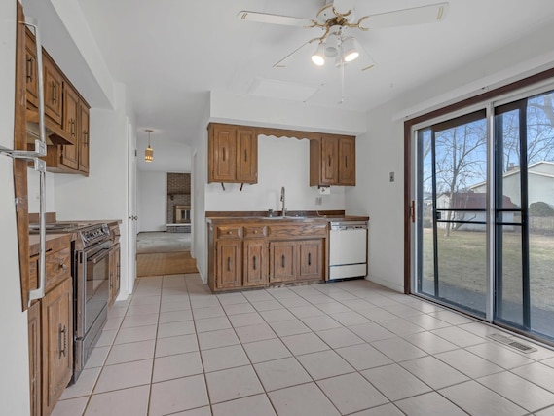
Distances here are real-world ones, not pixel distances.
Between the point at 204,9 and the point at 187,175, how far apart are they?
34.6 feet

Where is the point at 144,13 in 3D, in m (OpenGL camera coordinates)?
(-0.97, 1.43, -2.21)

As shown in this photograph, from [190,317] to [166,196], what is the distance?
31.2 feet

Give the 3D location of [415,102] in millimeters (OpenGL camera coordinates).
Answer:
(1654, 1258, -3574)

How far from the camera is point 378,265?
14.0 feet

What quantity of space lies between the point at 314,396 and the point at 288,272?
7.65 ft

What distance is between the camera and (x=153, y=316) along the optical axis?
2.98 metres

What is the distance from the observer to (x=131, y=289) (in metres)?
3.78

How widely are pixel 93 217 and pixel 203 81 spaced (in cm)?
197

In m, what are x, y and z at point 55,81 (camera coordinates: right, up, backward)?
(-1.77, 1.01, -2.41)

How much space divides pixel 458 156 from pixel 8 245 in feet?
11.9

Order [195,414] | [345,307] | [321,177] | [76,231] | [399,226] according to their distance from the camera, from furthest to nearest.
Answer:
1. [321,177]
2. [399,226]
3. [345,307]
4. [76,231]
5. [195,414]

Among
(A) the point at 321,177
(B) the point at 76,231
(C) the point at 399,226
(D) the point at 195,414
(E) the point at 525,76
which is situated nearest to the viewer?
(D) the point at 195,414

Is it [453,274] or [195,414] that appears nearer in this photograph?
[195,414]

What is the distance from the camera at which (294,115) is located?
4.12m

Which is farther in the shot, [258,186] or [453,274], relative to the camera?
[258,186]

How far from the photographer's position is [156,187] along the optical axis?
38.0 ft

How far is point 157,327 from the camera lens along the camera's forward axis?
8.86ft

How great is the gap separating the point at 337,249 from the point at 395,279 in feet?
2.79

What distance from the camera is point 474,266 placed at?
3003 mm

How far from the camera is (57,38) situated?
2014 millimetres

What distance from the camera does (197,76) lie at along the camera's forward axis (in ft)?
10.8

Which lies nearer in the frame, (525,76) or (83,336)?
(83,336)
